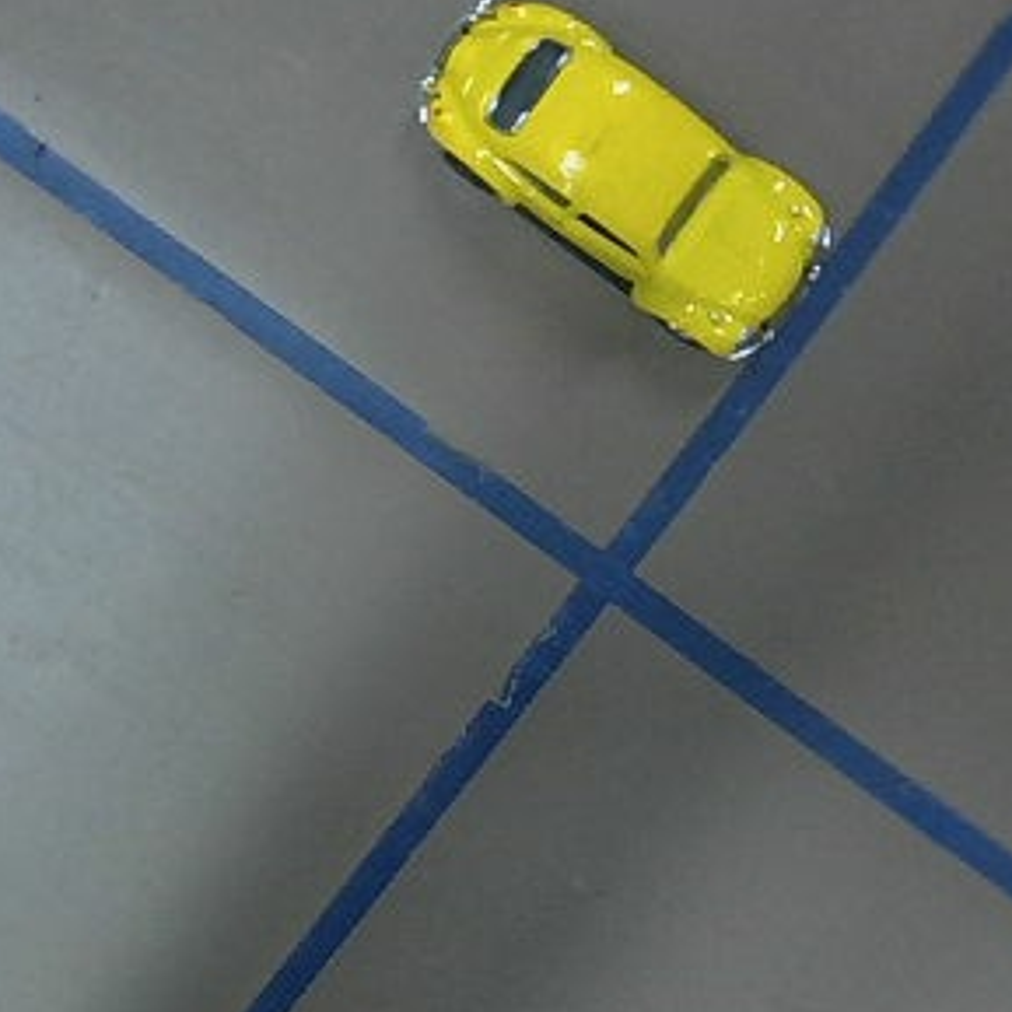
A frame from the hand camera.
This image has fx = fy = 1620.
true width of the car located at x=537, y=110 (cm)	4.3
